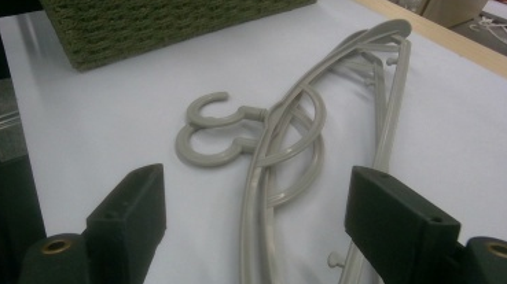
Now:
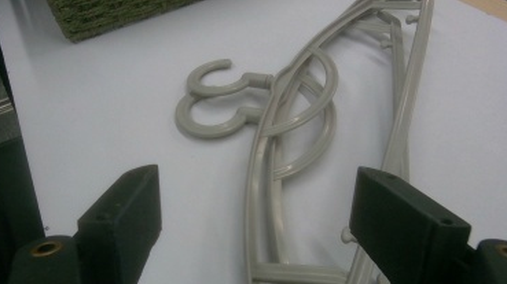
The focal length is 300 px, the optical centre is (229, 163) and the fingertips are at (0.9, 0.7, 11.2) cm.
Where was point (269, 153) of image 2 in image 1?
[263, 182]
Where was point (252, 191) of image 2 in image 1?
[247, 216]
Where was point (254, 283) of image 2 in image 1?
out of view
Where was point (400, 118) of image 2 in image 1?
[382, 145]
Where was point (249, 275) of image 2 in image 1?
out of view
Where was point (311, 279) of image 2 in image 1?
out of view
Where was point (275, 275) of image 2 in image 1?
out of view
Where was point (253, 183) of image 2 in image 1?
[248, 209]
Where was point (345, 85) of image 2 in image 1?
[333, 119]
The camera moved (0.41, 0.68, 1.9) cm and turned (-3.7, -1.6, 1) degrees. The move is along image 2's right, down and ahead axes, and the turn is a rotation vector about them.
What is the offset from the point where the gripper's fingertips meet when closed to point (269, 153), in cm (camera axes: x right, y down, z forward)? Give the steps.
In image 1: (263, 182)
Lens distortion: small
With the camera's turn undone = (263, 182) rotated by (3.7, 1.6, -1) degrees = (272, 162)
Parallax in y = 162 - 153 = 9 px, too small to triangulate
Depth by eye ~ 22.6 cm
Right of the camera = (x - centre x) * depth / focal length = (269 - 229) * 22.6 / 300 = 3.0 cm
Down from the camera = (y - centre y) * depth / focal length = (153 - 163) * 22.6 / 300 = -0.8 cm
From the fingertips = (right, down, depth) - fingertips = (3.0, -0.8, 22.6) - (0.9, 0.7, 11.2) = (2.1, -1.5, 11.4) cm
Between the fingers? no
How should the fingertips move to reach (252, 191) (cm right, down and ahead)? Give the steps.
In image 1: (247, 216)
Lens distortion: small
With the camera's turn undone = (247, 216) rotated by (3.7, 1.6, -1) degrees = (256, 196)
Parallax in y = 196 - 191 = 5 px, too small to triangulate
Depth by eye ~ 21.0 cm
Right of the camera = (x - centre x) * depth / focal length = (252 - 229) * 21.0 / 300 = 1.6 cm
Down from the camera = (y - centre y) * depth / focal length = (191 - 163) * 21.0 / 300 = 2.0 cm
From the fingertips = (right, down, depth) - fingertips = (1.6, 2.0, 21.0) - (0.9, 0.7, 11.2) = (0.7, 1.3, 9.8) cm
Between the fingers? no
